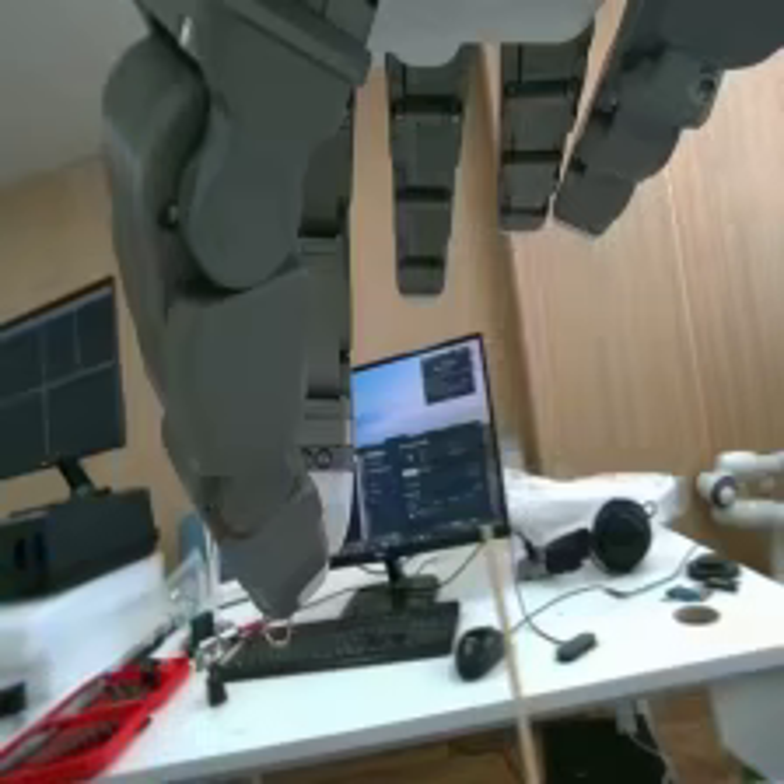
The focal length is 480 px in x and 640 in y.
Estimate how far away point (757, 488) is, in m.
2.408
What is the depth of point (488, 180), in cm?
275.2
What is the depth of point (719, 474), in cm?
219.9
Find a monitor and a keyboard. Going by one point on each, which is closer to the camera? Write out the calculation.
Monitor: pixel (61, 383), depth ≈ 119.9 cm
Keyboard: pixel (407, 635), depth ≈ 82.4 cm
Compare the depths: 82.4 < 119.9
Answer: keyboard
